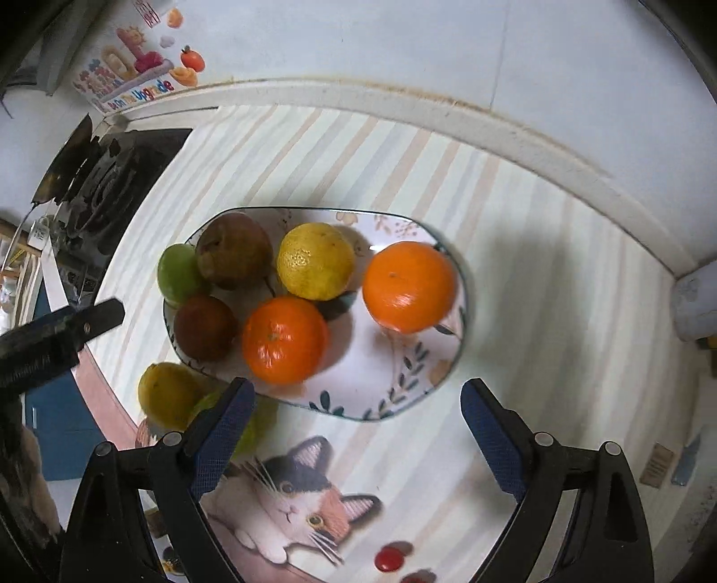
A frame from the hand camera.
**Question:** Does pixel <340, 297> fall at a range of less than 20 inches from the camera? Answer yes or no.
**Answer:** yes

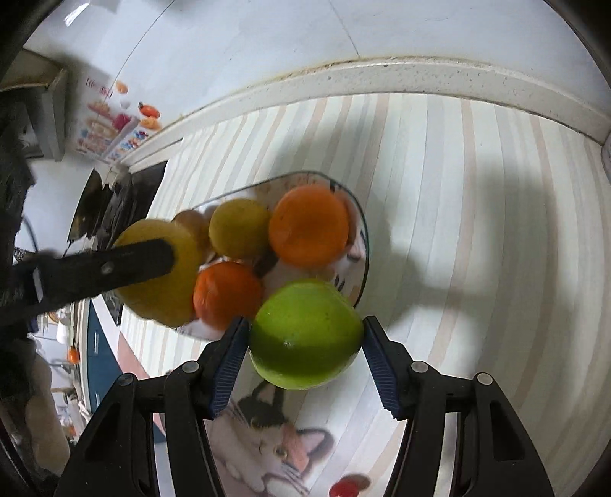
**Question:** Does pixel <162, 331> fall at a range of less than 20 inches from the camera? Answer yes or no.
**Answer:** yes

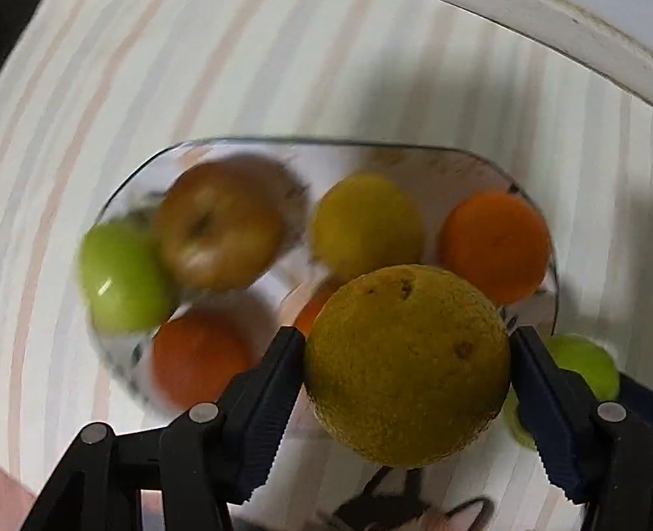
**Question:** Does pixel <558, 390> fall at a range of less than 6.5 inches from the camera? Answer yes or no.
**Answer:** yes

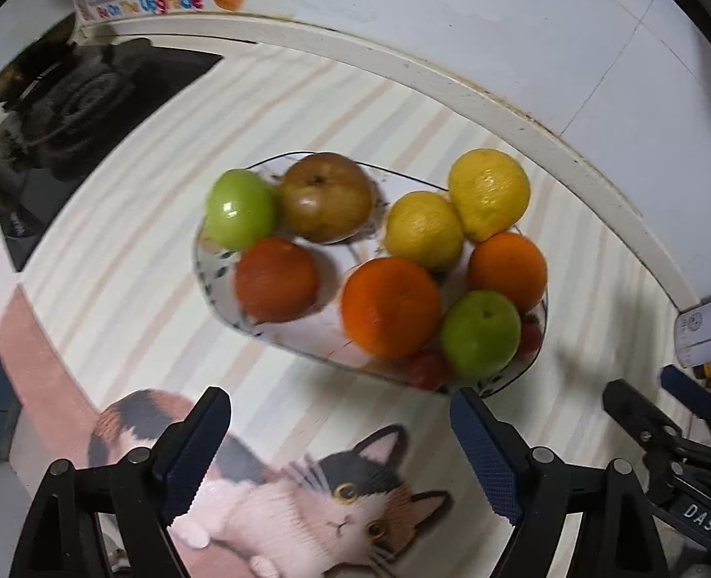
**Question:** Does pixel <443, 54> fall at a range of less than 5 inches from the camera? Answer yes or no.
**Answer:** no

